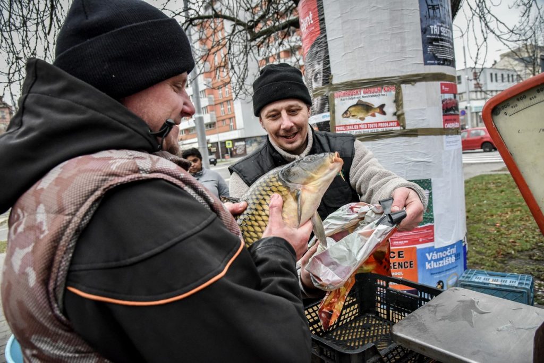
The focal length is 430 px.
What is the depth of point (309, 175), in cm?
142.1
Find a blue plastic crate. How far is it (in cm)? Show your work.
Position in the image: (499, 285)
Opposite edges: (459, 277), (534, 291)
Span in pixels = √((534 - 459)² + (291 - 277)²) = 76 px
Actual span ≈ 42.8 cm
Depth = focal length · actual span / span in pixels = 430 · 42.8 / 76 = 242.2 cm
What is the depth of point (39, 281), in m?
0.849
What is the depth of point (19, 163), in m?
0.910
